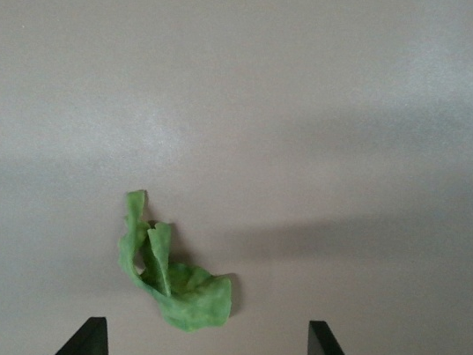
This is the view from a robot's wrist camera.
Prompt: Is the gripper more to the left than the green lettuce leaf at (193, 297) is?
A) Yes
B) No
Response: B)

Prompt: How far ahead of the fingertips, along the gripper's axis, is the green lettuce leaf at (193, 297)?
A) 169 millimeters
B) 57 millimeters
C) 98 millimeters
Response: C)

